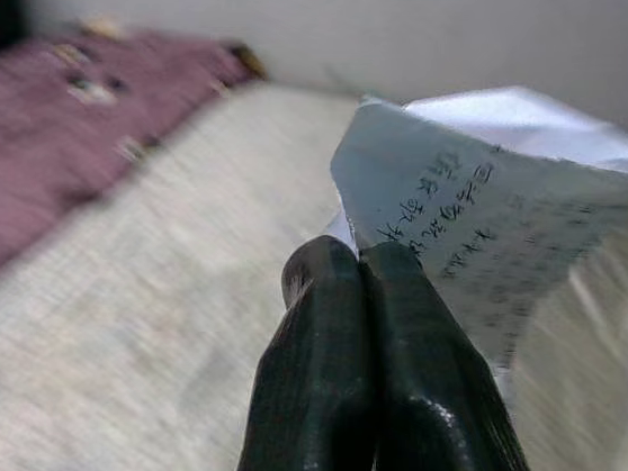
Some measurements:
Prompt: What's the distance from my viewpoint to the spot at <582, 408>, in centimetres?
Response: 49.7

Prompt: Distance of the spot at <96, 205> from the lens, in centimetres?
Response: 73.2

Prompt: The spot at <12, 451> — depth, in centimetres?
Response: 41.2

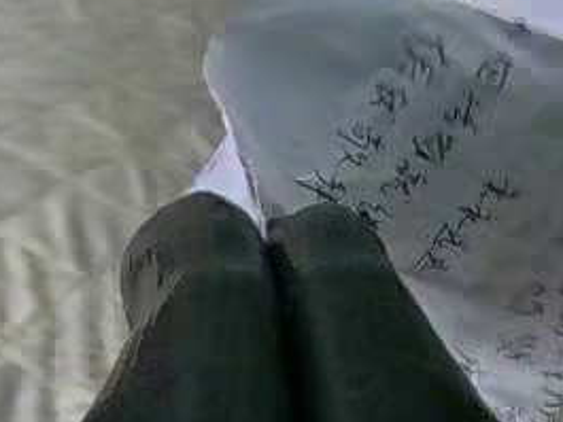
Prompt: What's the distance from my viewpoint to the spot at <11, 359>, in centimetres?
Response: 55.1

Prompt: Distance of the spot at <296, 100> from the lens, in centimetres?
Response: 11.1

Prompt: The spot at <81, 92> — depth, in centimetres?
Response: 83.2

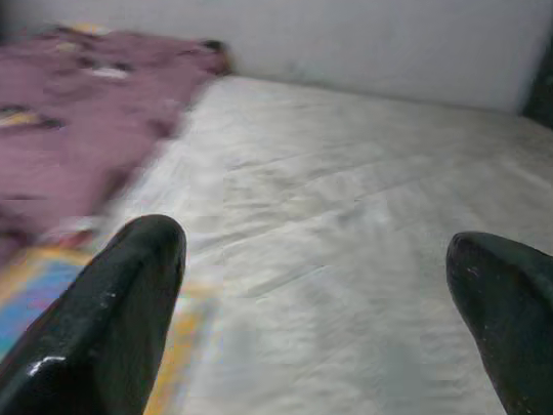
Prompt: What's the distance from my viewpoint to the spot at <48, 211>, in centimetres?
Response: 45.9

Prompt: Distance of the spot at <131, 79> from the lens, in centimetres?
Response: 104.9

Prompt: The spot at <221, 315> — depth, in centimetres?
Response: 38.4

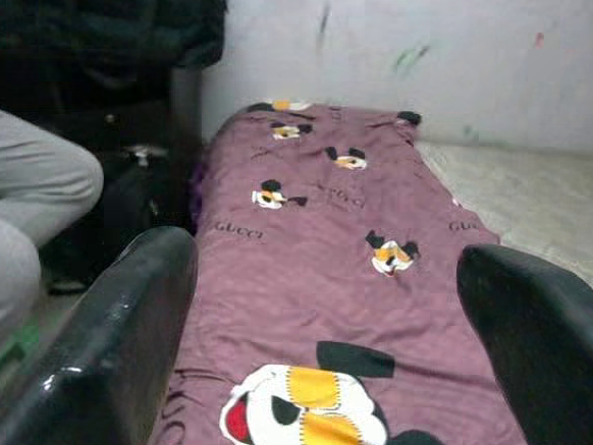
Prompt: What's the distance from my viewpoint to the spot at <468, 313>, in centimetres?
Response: 9.9

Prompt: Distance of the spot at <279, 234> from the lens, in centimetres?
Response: 78.5

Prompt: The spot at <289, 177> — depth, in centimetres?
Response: 98.4

